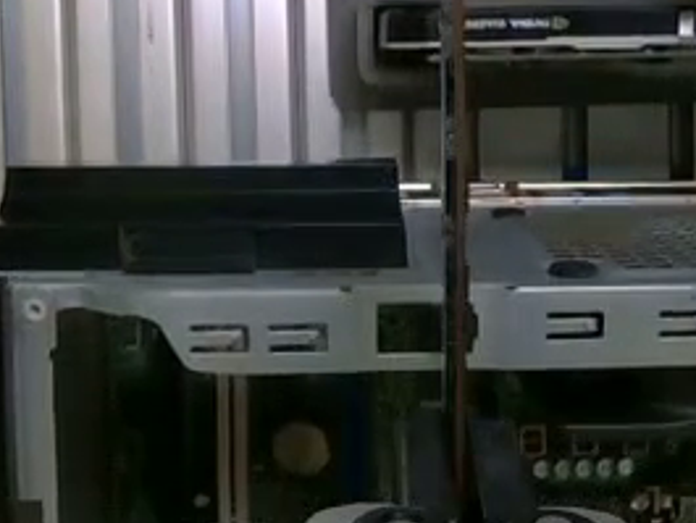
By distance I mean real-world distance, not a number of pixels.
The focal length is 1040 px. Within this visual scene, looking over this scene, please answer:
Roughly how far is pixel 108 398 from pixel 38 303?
16.5cm

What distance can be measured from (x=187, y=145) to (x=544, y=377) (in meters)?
0.18

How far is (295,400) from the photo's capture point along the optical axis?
36.6 cm

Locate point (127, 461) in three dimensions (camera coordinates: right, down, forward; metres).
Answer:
(-0.076, 0.068, 0.370)

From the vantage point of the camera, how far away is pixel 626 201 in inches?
12.52

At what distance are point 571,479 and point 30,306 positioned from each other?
228mm

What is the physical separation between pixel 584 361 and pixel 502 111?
178 millimetres

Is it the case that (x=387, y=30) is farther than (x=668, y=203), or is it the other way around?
(x=668, y=203)

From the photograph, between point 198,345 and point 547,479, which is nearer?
point 198,345

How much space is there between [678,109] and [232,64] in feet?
0.53

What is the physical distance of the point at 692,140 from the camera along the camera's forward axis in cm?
36.9

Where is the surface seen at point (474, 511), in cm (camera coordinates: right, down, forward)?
(1.7, 3.2, 14.0)

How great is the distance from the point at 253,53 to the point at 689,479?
0.21 metres

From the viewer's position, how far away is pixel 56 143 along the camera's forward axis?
0.37 meters

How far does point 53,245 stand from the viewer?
21.5 cm

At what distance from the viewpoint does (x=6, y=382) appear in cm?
20.7

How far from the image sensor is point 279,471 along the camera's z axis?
1.212 feet

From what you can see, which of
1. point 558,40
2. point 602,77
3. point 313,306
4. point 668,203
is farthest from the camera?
point 602,77

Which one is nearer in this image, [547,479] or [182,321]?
[182,321]

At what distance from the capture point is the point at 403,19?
11.30 inches

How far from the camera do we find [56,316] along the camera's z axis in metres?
0.21

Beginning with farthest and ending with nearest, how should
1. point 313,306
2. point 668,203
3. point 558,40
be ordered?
point 668,203, point 558,40, point 313,306

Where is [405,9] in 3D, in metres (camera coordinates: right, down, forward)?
(0.017, -0.072, 0.291)
